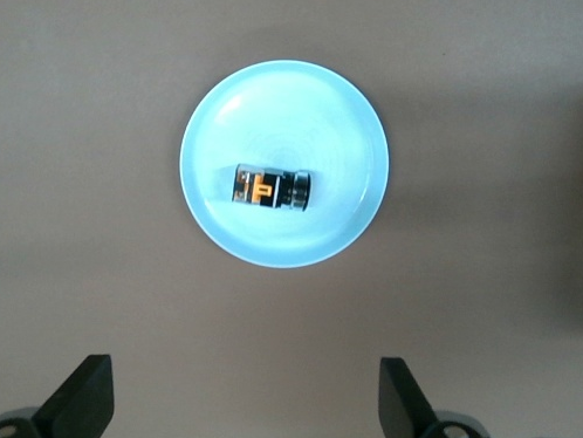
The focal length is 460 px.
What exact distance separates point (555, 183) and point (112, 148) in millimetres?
414

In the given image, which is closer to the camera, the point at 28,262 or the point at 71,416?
the point at 71,416

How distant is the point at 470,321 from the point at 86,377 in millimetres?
419

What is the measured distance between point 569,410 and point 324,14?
0.480 metres

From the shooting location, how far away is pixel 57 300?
44.7cm

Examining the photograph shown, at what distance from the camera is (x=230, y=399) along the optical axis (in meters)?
0.483

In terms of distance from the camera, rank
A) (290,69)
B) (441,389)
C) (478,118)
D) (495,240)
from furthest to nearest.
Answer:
1. (441,389)
2. (495,240)
3. (478,118)
4. (290,69)

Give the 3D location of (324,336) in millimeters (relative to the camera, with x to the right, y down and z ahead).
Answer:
(34, 120, 467)

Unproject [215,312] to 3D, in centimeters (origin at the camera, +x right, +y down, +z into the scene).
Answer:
(-7.6, 9.4, 45.6)

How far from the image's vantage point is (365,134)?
15.87 inches

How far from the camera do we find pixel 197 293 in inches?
17.72

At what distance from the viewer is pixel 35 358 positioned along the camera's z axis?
1.519ft

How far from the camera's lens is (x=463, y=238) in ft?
1.457

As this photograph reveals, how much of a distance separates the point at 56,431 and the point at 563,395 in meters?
0.533

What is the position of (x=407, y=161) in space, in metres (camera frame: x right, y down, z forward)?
(0.107, -0.054, 0.423)

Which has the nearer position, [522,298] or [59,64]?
[59,64]

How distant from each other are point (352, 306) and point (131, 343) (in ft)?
0.753

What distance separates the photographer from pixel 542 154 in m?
0.425

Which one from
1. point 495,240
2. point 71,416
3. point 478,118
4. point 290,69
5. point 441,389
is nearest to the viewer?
point 71,416

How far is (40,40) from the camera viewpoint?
1.256 feet

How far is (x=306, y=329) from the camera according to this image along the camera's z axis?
46.4 cm

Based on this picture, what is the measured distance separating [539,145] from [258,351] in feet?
1.101

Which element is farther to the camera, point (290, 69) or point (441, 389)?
point (441, 389)
